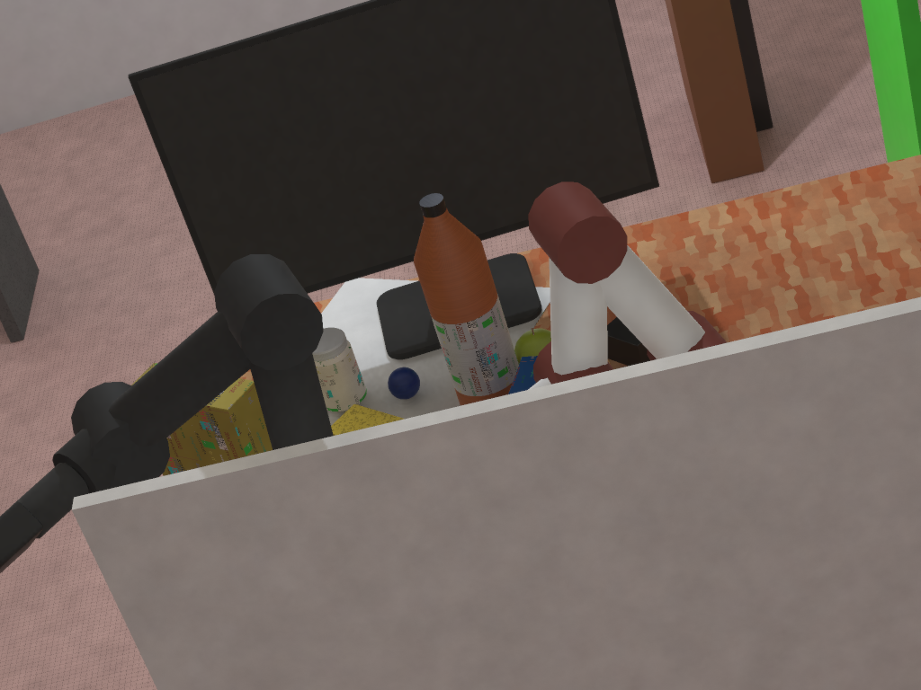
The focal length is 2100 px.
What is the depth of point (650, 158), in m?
2.823
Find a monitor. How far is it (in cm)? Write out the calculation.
Pixel: (394, 131)
Edges: (175, 196), (629, 58)
Size in pixels = √((629 - 175)² + (196 - 58)²) = 475 px
Actual size ≈ 61.9 cm
Distance = focal length × actual size / size in pixels = 2100 × 61.9 / 475 = 273.7 cm
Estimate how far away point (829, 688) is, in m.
2.265
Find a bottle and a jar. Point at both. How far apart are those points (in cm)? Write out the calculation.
Bottle: pixel (463, 305), depth ≈ 258.5 cm
Jar: pixel (338, 371), depth ≈ 274.2 cm
Gap in the image plane ≈ 18.3 cm
Depth gap = 274.2 - 258.5 = 15.7 cm
Total distance = √(gap in the image plane² + depth gap²) = √(18.3² + 15.7²) = 24.1 cm
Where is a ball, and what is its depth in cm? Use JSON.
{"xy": [404, 383], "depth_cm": 274.2}
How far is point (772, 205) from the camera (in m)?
2.922
